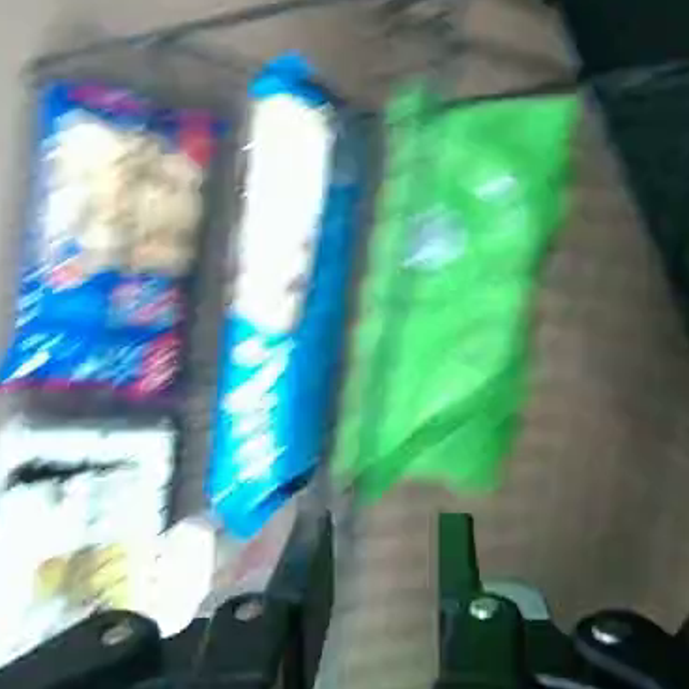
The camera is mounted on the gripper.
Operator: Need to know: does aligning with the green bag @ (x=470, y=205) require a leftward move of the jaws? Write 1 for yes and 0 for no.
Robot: 0
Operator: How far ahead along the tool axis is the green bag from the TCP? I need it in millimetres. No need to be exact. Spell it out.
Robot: fifty millimetres
